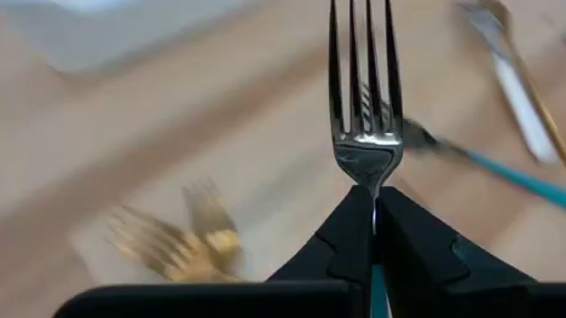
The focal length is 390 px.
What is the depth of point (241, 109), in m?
0.284
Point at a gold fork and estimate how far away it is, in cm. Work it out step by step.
Location: (167, 248)
Edge pixels: (161, 274), (183, 231)
Size in pixels = sqrt((183 - 161)**2 + (274 - 231)**2) = 48 px
Physical size ~ 2.6 cm
Depth = focal length * physical size / size in pixels = 390 * 2.6 / 48 = 21.1 cm
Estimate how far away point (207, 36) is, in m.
0.310
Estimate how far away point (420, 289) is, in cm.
6.9
